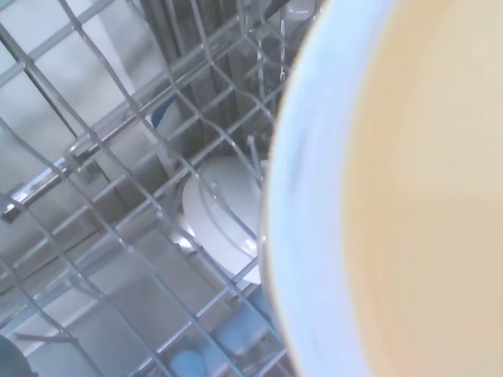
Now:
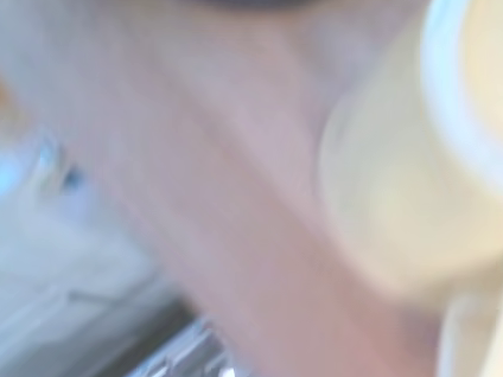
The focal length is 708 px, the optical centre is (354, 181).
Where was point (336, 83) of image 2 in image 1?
out of view
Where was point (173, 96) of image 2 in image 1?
out of view
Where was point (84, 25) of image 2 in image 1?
out of view
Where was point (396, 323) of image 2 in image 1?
out of view
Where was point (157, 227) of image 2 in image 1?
out of view
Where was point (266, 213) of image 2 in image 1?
out of view
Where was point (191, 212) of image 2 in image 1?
out of view
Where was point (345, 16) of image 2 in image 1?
out of view
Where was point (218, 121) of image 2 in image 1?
out of view
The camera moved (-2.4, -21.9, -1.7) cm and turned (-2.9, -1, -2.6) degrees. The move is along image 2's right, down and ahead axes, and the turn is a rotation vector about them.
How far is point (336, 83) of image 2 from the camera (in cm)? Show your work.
Same point in image 1: out of view, so can't triangulate
Depth by eye ≈ 27.2 cm
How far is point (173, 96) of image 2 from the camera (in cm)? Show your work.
Same point in image 1: out of view, so can't triangulate
Depth by eye ≈ 26.3 cm
